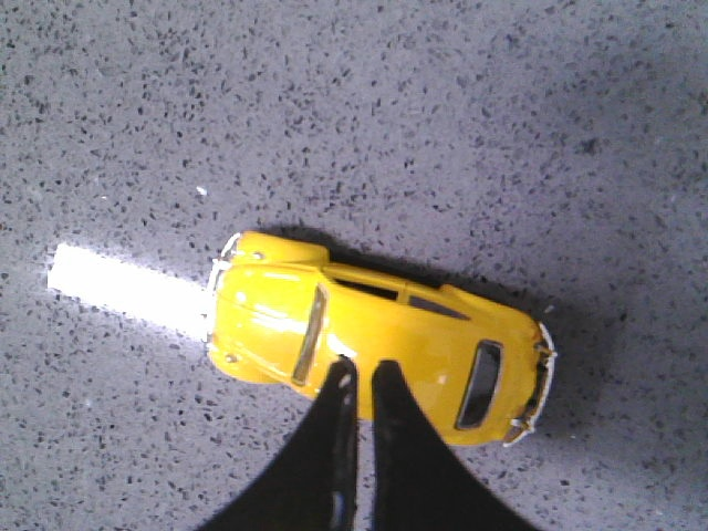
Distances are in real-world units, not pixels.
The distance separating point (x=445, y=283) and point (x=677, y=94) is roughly 9.8 cm.
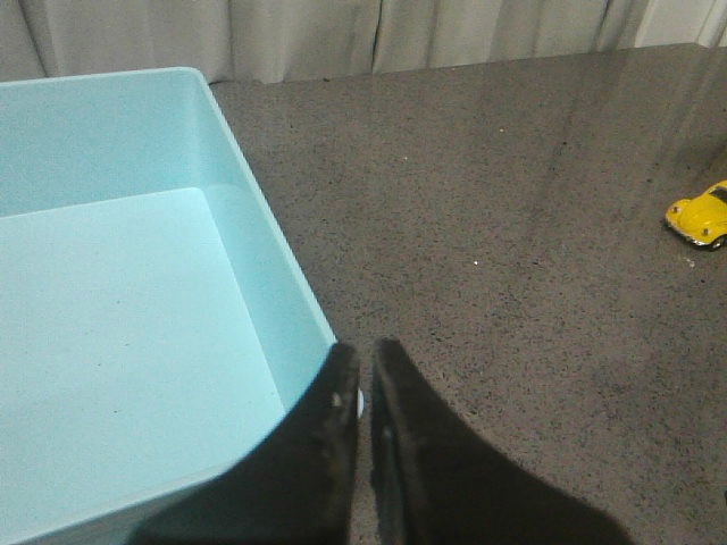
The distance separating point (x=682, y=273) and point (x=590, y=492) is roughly 22.4 cm.
